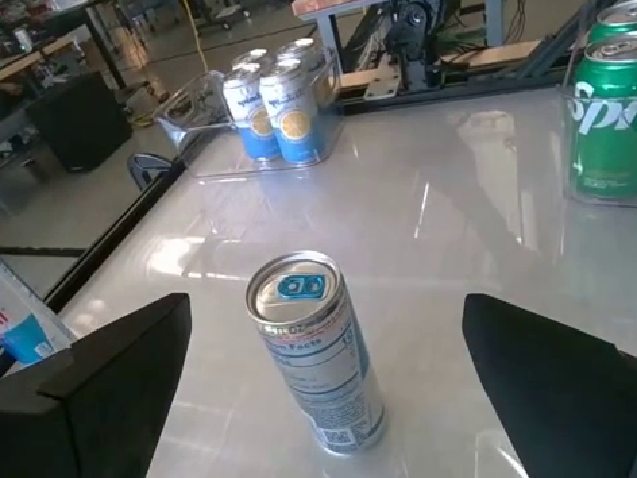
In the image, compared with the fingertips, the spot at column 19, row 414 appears lower.
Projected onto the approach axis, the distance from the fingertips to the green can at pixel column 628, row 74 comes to 9.2 inches.
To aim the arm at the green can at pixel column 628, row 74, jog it 9.0 inches to the right and 2.4 inches up.
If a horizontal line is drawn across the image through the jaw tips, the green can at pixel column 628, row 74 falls above it.
